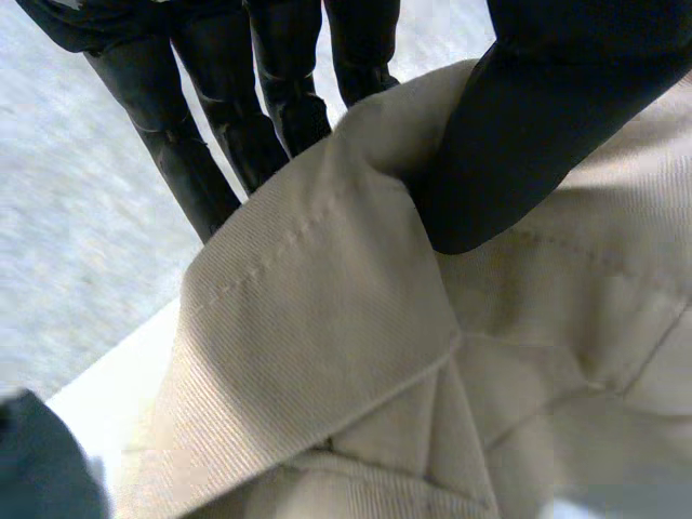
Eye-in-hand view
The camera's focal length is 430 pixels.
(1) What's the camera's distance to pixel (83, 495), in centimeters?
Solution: 27.7
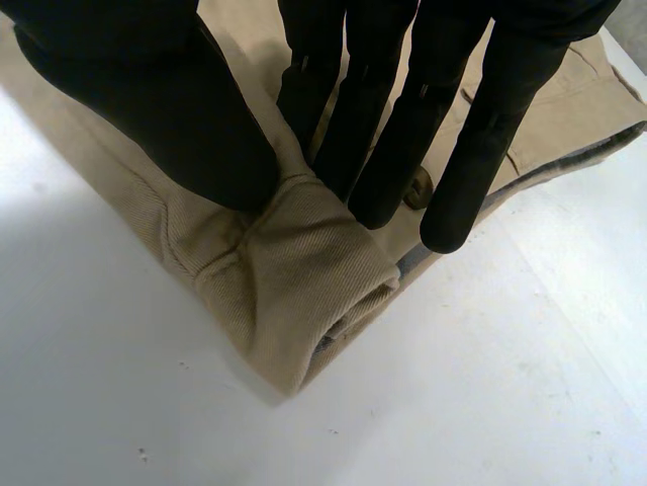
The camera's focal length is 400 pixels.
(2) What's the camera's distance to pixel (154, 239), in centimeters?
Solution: 13.6
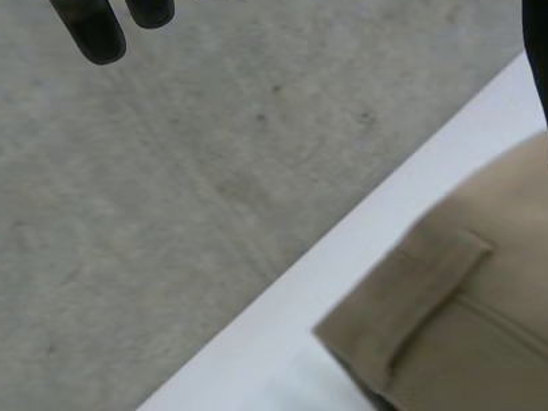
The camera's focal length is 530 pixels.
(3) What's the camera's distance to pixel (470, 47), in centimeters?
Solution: 70.3
